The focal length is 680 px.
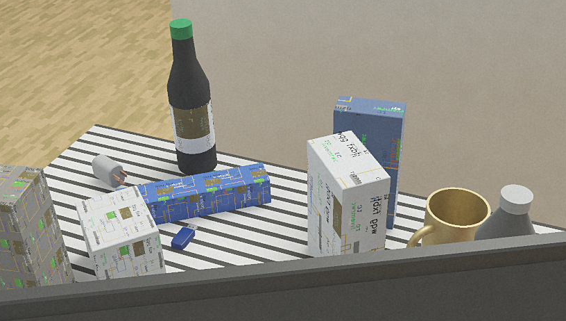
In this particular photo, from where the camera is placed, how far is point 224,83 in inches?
53.56

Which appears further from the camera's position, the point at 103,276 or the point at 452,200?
the point at 452,200

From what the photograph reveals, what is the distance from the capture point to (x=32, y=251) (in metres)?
0.683

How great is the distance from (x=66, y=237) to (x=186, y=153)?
20.5cm

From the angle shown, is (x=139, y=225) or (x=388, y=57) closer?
(x=139, y=225)

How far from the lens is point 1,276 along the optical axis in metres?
0.705

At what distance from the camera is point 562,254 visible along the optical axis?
0.276m

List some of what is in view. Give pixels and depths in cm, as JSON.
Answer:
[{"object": "USB stick", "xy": [184, 237], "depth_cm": 88.5}, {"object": "charger", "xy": [108, 171], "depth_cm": 97.0}, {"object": "box", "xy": [207, 193], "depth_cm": 91.4}]

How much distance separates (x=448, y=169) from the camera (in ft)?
4.158

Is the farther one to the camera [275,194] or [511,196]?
[275,194]

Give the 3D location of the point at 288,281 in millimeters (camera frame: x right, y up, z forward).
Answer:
(2, -47, 265)

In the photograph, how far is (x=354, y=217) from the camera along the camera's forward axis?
0.737m

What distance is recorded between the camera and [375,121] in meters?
0.812

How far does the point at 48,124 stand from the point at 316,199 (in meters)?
1.836

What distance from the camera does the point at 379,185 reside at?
724 mm

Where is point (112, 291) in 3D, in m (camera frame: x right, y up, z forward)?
(-0.065, -0.050, 0.258)

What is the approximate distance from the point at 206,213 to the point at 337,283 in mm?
676
